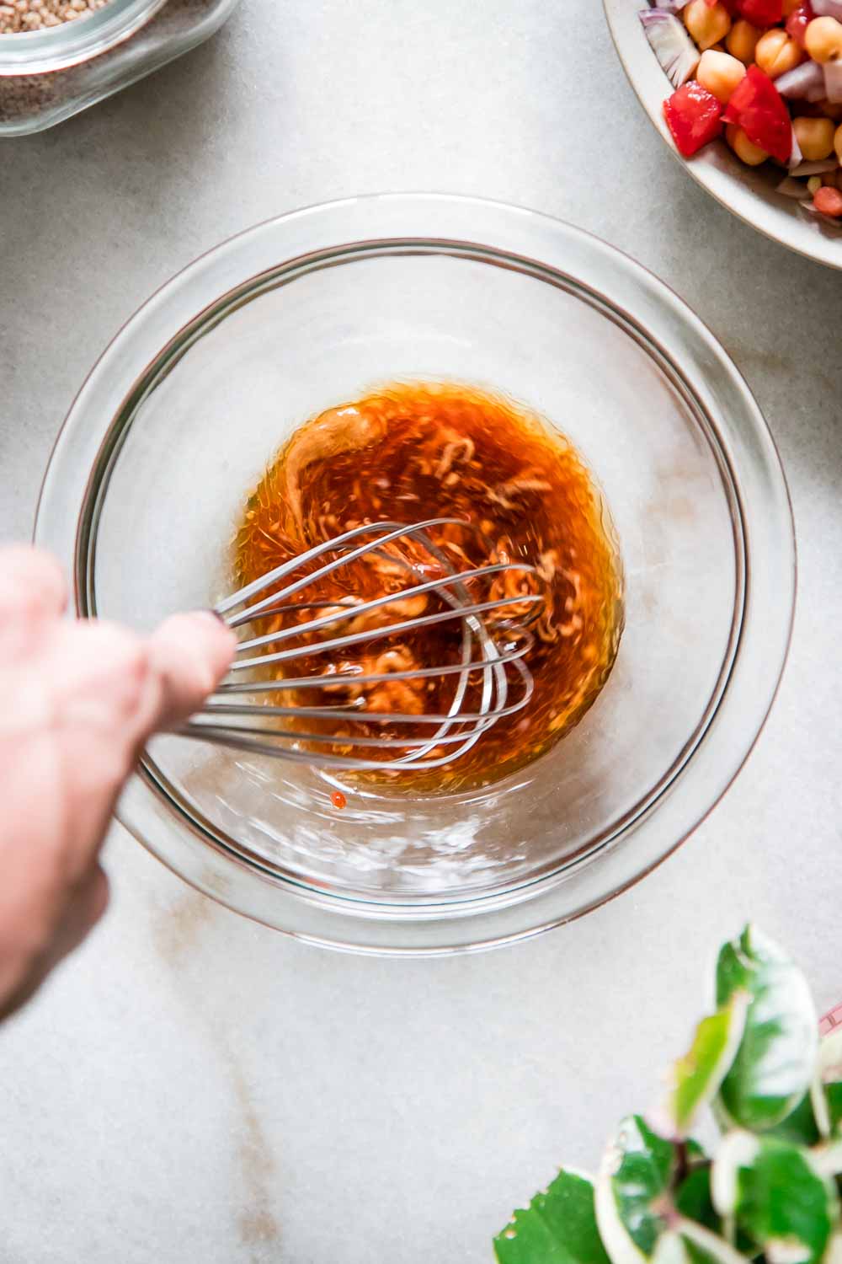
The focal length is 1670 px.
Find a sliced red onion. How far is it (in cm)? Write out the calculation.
Pixel: (670, 45)
Edges: (652, 9), (688, 78)
Size in the image = √((688 - 652)² + (78 - 9)²) = 78 px
Real size ≈ 2.2 cm
Distance = focal length × real size / size in the image = 1670 × 2.2 / 78 = 47.1 cm
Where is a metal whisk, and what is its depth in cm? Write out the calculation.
Pixel: (300, 642)
Edges: (181, 731), (539, 612)
Size in the image = √((539 - 181)² + (731 - 612)²) = 377 px
Real size ≈ 10.3 cm
Distance = focal length × real size / size in the image = 1670 × 10.3 / 377 = 45.6 cm
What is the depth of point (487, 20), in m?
0.488
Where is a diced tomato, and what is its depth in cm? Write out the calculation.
Pixel: (761, 114)
Edges: (743, 78), (786, 162)
Size in the image = √((786 - 743)² + (162 - 78)²) = 94 px
Real size ≈ 2.5 cm
Distance = focal length × real size / size in the image = 1670 × 2.5 / 94 = 44.4 cm
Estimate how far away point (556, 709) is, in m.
0.461
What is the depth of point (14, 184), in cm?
49.1
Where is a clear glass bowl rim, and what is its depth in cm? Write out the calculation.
Pixel: (748, 484)
Edges: (383, 200), (546, 927)
Size in the image = √((546 - 383)² + (927 - 200)²) = 745 px
Real size ≈ 19.6 cm
Distance = focal length × real size / size in the image = 1670 × 19.6 / 745 = 43.9 cm
